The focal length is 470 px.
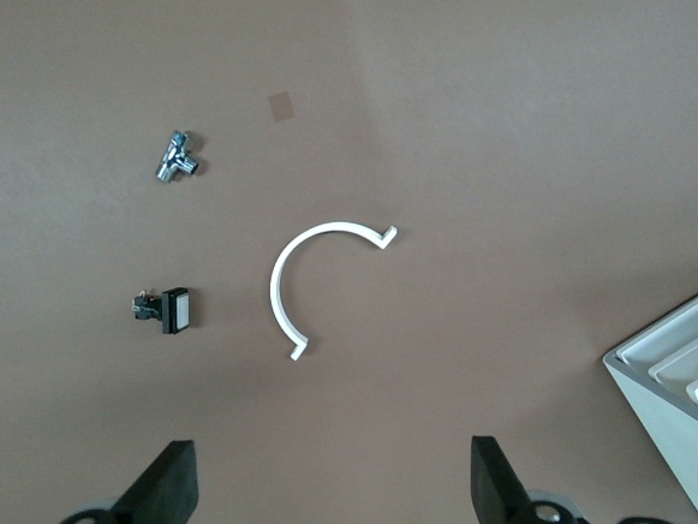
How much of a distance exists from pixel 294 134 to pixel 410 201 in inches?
6.09

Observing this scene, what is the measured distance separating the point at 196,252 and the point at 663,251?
57.0 centimetres

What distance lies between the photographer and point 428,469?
0.601 m

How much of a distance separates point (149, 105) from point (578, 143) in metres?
0.498

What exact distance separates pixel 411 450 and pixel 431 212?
308 mm

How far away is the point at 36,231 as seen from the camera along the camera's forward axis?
55.9 cm

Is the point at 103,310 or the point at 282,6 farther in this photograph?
the point at 103,310

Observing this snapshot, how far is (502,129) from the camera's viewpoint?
53.8cm

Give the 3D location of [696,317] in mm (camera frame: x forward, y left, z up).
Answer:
(538, -417, -67)

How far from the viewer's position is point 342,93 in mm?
534

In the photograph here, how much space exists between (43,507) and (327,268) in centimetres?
48.9

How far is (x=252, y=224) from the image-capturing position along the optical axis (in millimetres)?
556

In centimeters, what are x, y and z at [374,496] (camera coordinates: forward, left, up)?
(60.8, -3.3, -31.2)

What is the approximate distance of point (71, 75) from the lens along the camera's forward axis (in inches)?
20.98

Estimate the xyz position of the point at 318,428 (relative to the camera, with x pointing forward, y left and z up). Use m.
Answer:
(0.594, 0.038, -0.214)

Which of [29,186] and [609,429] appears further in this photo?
[609,429]

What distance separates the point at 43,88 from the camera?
1.757 ft

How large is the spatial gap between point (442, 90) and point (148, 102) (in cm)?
33.5

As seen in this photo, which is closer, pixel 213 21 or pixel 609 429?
pixel 213 21

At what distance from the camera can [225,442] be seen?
597mm

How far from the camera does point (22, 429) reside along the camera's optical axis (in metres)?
0.596
